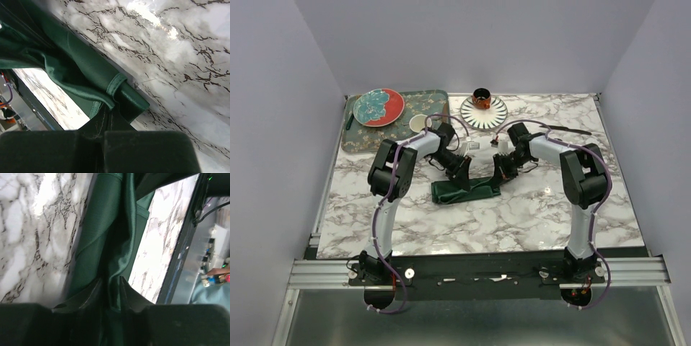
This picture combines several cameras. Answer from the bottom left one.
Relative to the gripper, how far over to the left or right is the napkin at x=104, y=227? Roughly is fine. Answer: Left by 3 millimeters
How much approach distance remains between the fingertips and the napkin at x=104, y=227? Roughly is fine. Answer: Approx. 14 millimeters
